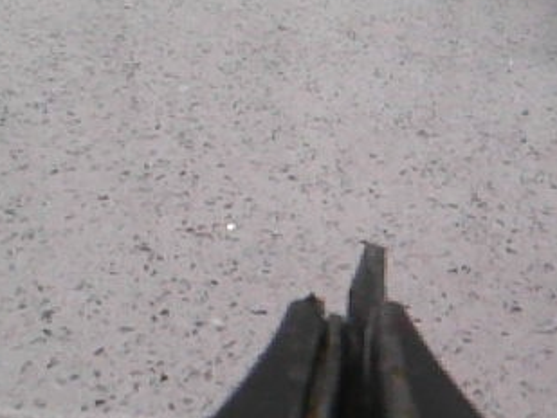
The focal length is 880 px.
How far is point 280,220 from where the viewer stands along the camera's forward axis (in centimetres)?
24.5

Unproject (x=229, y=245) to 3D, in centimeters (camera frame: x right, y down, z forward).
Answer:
(-1.3, 1.0, 23.5)

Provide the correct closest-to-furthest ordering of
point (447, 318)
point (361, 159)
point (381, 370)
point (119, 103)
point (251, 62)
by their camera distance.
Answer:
point (381, 370), point (447, 318), point (361, 159), point (119, 103), point (251, 62)

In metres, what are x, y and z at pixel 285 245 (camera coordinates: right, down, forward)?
(0.002, 0.010, 0.235)

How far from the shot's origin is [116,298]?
0.218m

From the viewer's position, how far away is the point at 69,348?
204 mm

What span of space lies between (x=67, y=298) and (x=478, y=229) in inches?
4.27

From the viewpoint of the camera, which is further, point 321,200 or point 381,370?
point 321,200

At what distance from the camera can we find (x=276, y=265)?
228mm

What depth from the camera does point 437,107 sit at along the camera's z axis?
0.987ft

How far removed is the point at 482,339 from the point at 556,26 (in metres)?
0.205

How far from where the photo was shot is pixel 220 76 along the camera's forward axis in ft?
1.050

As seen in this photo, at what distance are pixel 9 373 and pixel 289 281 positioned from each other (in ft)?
0.219

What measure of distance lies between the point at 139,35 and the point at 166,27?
0.042 ft

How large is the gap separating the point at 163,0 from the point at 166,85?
0.082 m

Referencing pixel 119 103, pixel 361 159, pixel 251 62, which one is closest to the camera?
pixel 361 159

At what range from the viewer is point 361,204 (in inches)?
9.91

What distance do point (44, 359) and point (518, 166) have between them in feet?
0.488

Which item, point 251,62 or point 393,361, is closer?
point 393,361

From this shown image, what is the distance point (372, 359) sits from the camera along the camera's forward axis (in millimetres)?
110

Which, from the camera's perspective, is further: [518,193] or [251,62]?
[251,62]

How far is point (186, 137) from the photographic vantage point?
28.3cm

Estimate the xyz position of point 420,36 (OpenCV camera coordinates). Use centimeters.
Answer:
(5.8, -7.0, 35.3)
